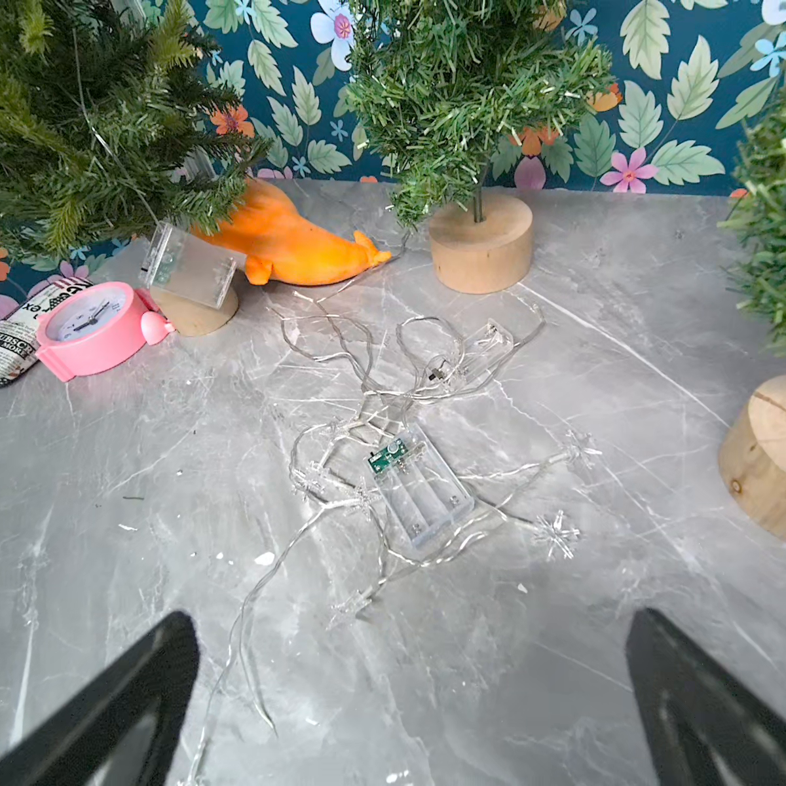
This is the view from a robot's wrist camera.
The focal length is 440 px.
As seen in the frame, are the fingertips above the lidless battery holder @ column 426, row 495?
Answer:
no
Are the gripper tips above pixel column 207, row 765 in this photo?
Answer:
yes
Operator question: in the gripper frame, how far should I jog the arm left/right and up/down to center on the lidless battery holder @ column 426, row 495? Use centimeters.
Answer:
right by 1.7 cm; down by 12.7 cm
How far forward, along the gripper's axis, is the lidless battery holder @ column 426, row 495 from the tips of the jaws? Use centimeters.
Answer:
19.4 cm
